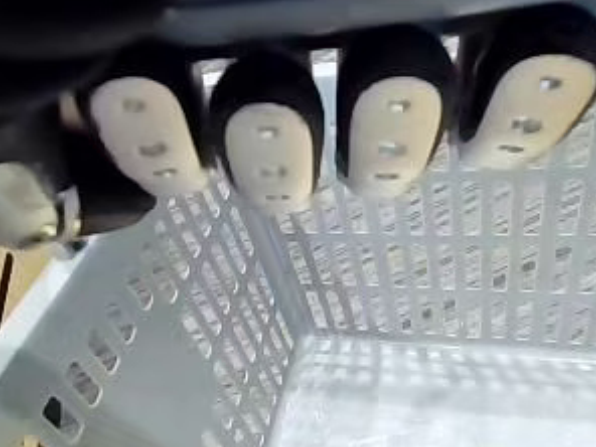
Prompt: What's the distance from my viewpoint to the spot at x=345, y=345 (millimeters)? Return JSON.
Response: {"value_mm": 406}

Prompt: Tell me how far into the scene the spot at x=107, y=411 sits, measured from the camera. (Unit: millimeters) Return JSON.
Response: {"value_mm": 238}

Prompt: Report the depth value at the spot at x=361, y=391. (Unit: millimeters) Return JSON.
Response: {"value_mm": 380}

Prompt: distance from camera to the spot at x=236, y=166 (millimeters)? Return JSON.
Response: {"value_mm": 91}

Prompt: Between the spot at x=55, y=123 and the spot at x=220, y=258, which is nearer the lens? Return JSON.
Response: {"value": "spot at x=55, y=123"}

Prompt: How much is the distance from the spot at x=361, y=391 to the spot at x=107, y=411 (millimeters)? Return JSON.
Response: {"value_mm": 185}

